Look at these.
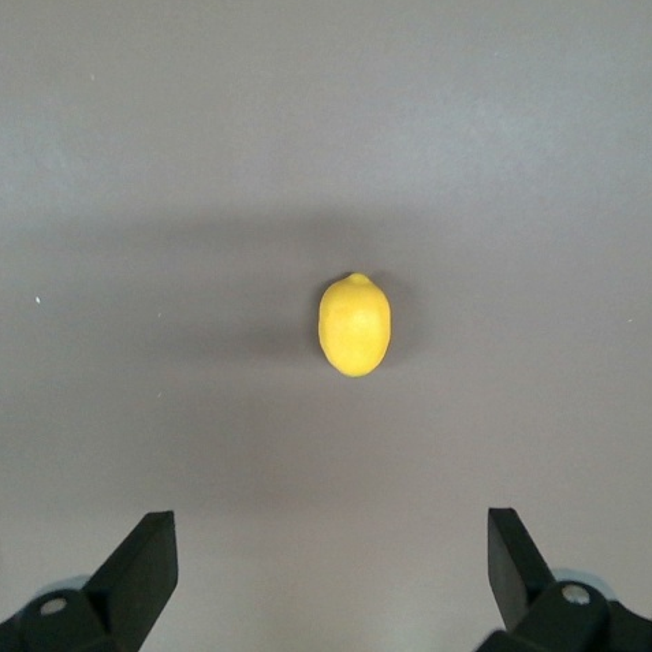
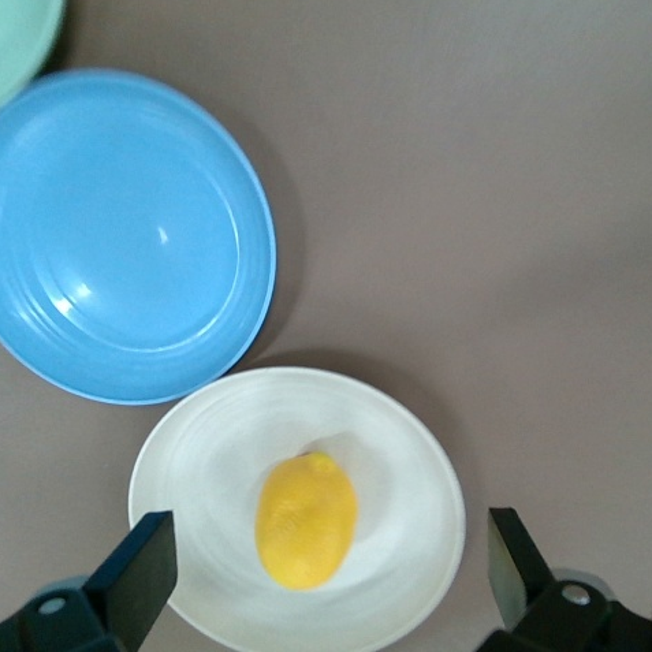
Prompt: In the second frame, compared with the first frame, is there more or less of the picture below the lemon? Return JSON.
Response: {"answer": "less"}

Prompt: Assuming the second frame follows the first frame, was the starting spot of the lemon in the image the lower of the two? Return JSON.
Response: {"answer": "no"}

